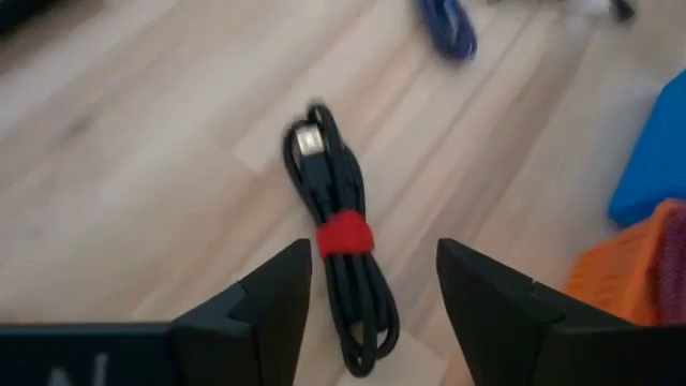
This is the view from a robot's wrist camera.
1. Seen from my wrist camera, is the orange basket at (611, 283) above or below my line, and how far in m?
down 0.034m
2. How deep is the orange basket relative to the fingertips, in the gripper's pointing direction in m?
~0.036m
